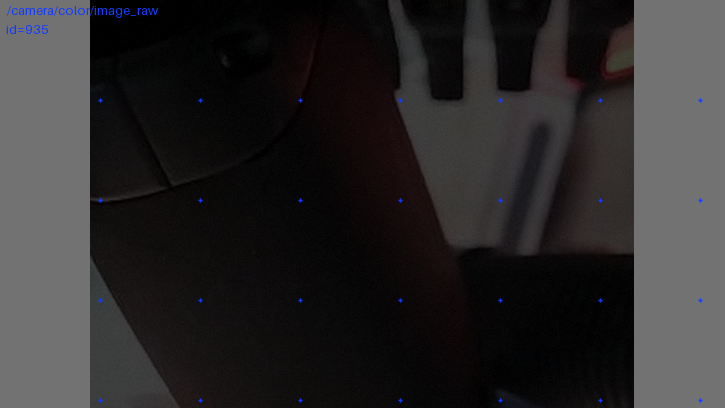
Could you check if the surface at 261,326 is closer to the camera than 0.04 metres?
no
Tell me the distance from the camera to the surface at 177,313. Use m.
0.072
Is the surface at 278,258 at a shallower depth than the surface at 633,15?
yes
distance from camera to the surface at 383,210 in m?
0.070
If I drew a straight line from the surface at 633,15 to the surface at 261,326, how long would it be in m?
0.096
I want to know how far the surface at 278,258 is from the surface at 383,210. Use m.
0.014
